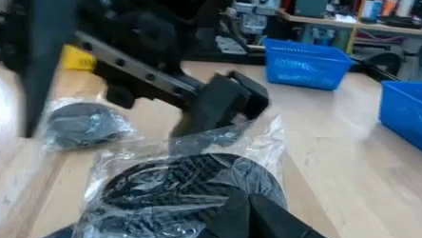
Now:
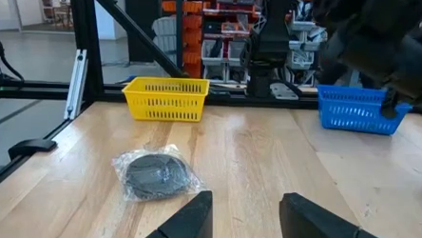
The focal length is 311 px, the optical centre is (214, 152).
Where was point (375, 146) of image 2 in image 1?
[318, 100]
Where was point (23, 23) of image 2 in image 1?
out of view
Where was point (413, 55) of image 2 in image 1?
moved
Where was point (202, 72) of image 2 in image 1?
hidden
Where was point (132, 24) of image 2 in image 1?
out of view
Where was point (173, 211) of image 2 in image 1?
[102, 161]
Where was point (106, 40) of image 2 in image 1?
out of view
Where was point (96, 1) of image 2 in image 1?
out of view
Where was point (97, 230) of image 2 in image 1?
[7, 182]
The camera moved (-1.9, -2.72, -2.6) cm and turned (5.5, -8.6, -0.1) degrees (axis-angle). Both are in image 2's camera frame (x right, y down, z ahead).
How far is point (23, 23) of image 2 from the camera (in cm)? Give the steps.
Same point in image 1: out of view, so can't triangulate
Depth by eye ~ 433.4 cm
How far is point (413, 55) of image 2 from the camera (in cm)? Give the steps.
Same point in image 1: it moved, so can't triangulate
Depth by eye ~ 32.7 cm
